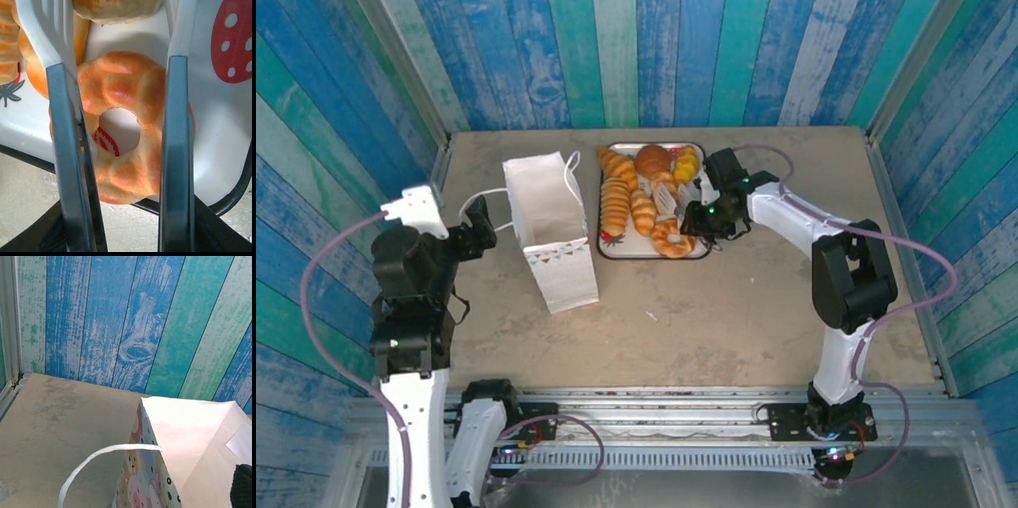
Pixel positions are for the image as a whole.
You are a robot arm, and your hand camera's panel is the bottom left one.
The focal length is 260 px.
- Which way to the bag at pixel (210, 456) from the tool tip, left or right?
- Right.
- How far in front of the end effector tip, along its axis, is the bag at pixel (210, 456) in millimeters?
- 189mm.
